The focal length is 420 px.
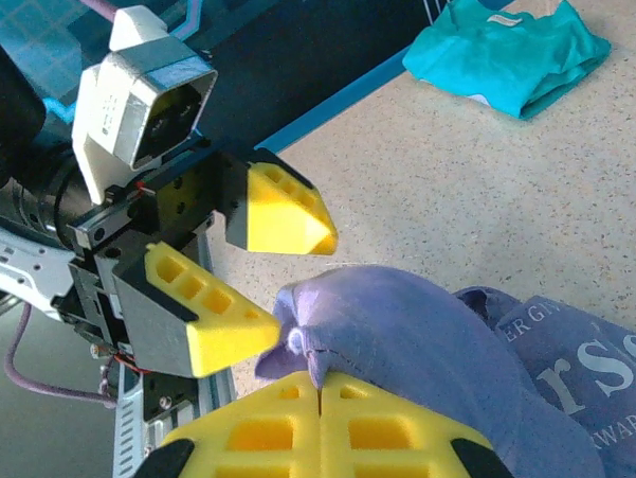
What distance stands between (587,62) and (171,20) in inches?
21.04

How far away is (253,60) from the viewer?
0.648m

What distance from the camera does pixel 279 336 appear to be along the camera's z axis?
0.564 ft

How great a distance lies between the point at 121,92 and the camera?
0.151m

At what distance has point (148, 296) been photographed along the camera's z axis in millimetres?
153

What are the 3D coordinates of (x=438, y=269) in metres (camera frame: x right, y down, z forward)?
(0.121, 0.031, 0.418)

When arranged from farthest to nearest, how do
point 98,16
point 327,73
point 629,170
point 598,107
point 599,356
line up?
1. point 327,73
2. point 98,16
3. point 598,107
4. point 629,170
5. point 599,356

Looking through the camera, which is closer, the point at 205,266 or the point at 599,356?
the point at 599,356

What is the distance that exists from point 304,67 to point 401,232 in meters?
0.367

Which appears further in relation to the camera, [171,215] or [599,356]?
[599,356]

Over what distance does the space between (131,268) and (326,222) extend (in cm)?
10.3

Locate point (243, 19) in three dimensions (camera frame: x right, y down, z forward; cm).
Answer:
(-10.9, -32.3, 60.6)

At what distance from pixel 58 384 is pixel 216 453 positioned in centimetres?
65.6

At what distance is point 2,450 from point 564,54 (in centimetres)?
85.7

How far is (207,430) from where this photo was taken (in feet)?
0.217

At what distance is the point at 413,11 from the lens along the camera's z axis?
2.205ft

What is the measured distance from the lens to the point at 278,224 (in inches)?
9.22

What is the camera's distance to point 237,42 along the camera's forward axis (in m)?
0.624

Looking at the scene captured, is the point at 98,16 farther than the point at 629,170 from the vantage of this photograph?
Yes

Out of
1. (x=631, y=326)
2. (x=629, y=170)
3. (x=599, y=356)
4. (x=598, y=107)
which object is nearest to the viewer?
(x=599, y=356)

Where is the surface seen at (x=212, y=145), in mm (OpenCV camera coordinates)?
(-59, -52, 229)

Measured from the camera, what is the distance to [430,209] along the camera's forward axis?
0.467 m

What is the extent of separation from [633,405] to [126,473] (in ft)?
1.531
